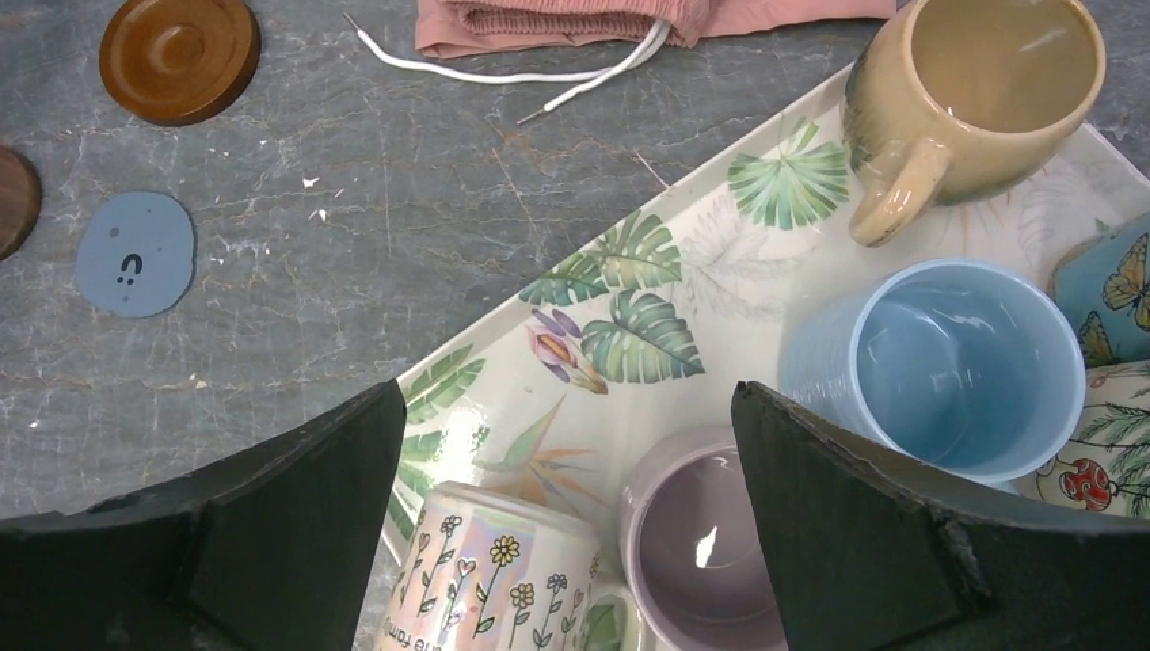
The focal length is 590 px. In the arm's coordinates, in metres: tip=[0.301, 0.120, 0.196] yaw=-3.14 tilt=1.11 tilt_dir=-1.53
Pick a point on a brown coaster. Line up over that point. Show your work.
Brown coaster: at (181, 44)
Going straight down, the gripper lands at: (597, 427)
Offset right in the picture ~ -0.284 m
Offset up in the picture ~ 0.259 m
Picture right, in the arm's axes = (cos(yaw), sin(yaw)) = (cos(-3.14), sin(-3.14)) = (-1.000, -0.002)
Picture up, in the arm's axes = (-sin(yaw), cos(yaw)) = (0.002, -1.000)
Move = offset right * picture right + offset up * picture up = -0.284 * (-1.000, -0.002) + 0.259 * (0.002, -1.000) = (0.285, -0.258) m
New position = tip + move = (0.301, 0.120) + (0.285, -0.258) = (0.586, -0.138) m
Length of the move = sqrt(0.285**2 + (-0.258)**2) = 0.384 m
Lined up before the move (within 0.02 m)? 0.384 >= 0.02, so no
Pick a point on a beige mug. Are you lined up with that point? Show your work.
Beige mug: at (979, 71)
Going straight down, the gripper lands at: (597, 427)
Offset right in the picture ~ 0.207 m
Offset up in the picture ~ 0.185 m
Picture right, in the arm's axes = (cos(yaw), sin(yaw)) = (cos(-3.14), sin(-3.14)) = (-1.000, -0.002)
Picture up, in the arm's axes = (-sin(yaw), cos(yaw)) = (0.002, -1.000)
Move = offset right * picture right + offset up * picture up = 0.207 * (-1.000, -0.002) + 0.185 * (0.002, -1.000) = (-0.207, -0.185) m
New position = tip + move = (0.301, 0.120) + (-0.207, -0.185) = (0.094, -0.065) m
Length of the move = sqrt((-0.207)**2 + (-0.185)**2) = 0.278 m
Lined up (within 0.02 m)? 0.278 >= 0.02, so no
